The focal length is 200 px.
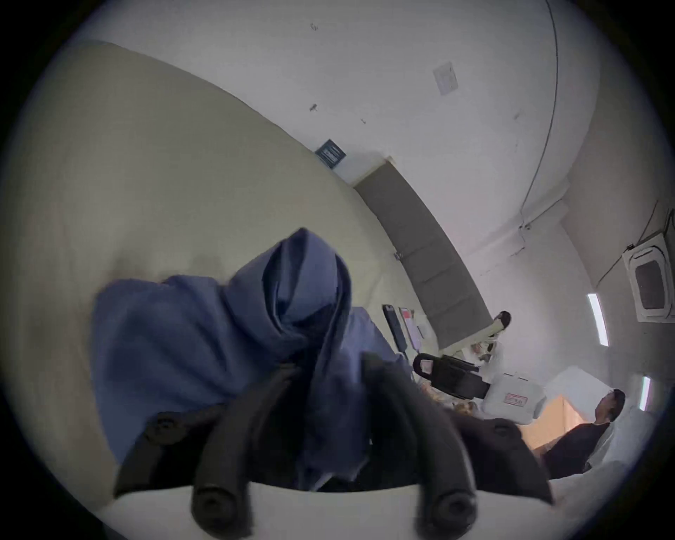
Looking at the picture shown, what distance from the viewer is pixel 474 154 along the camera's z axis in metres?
1.388

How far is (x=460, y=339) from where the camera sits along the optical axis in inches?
30.57

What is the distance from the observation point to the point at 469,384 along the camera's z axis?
0.735 feet

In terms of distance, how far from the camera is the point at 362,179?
1.223 meters

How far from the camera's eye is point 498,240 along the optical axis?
369.7cm

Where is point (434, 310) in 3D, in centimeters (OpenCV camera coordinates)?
(44.9, 18.4, 85.3)

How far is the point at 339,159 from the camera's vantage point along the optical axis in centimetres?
112.0

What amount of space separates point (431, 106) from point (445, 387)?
57.37 inches

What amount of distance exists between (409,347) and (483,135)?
191.4cm

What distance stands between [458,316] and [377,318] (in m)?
0.574

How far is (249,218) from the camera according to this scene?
272 mm

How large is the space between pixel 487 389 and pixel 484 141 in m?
2.066

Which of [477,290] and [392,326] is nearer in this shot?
[392,326]

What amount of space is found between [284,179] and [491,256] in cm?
517.0

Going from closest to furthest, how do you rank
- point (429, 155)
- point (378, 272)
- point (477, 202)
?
point (378, 272)
point (429, 155)
point (477, 202)

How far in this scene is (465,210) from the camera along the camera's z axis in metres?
2.350

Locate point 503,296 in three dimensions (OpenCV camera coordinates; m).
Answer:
(3.898, 0.605, 3.627)

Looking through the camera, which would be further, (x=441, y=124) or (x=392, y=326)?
(x=441, y=124)

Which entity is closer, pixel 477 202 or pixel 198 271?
pixel 198 271

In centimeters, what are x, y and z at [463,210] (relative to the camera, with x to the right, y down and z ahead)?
(173.2, -83.5, 232.2)

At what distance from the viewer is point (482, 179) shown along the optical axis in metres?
1.803

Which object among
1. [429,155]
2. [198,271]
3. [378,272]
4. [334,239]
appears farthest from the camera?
[429,155]

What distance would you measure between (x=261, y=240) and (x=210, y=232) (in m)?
0.083
